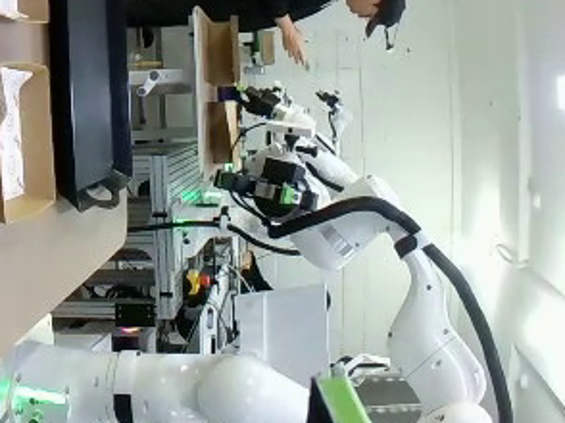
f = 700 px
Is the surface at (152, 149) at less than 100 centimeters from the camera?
No.
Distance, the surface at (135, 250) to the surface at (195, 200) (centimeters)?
Around 38.9 centimeters, point to point.
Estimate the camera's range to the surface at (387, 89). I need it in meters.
Roughly 4.663 meters from the viewpoint.
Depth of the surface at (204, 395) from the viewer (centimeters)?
About 97.2 centimeters.
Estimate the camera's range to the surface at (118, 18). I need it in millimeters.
Maybe 1028 millimeters.
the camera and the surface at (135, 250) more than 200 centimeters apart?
Yes.
